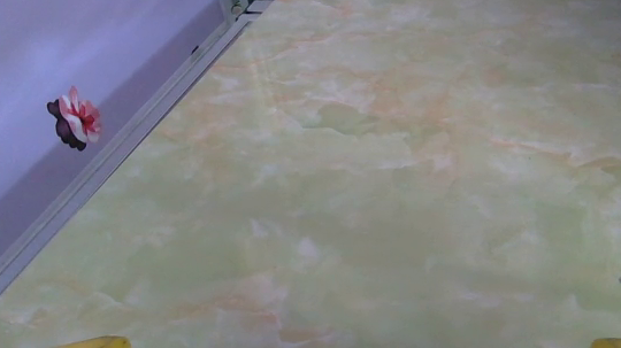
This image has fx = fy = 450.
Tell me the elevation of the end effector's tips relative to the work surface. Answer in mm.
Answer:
81 mm
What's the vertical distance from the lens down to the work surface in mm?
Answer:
171 mm
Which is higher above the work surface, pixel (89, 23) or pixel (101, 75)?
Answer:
pixel (89, 23)
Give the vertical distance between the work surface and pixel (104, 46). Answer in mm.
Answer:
17 mm
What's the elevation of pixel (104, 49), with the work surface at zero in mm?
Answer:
15 mm
